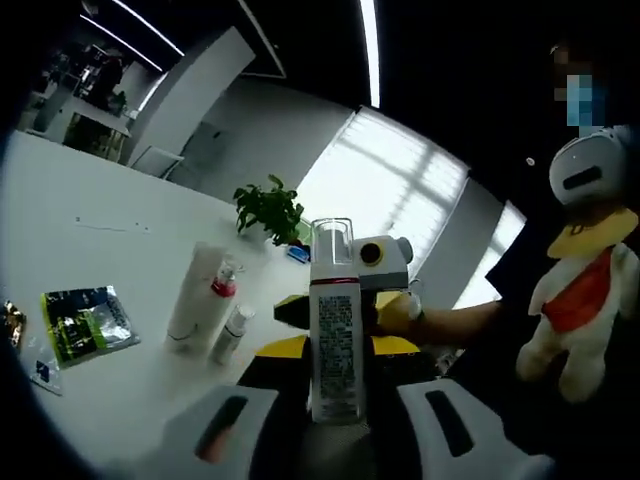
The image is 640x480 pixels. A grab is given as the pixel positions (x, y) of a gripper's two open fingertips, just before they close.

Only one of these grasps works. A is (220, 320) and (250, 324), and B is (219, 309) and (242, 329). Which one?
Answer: A

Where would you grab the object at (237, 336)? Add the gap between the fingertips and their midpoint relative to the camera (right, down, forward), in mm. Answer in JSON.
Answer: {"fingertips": [[221, 322], [251, 327]], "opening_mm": 53, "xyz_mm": [-127, 126, 272]}

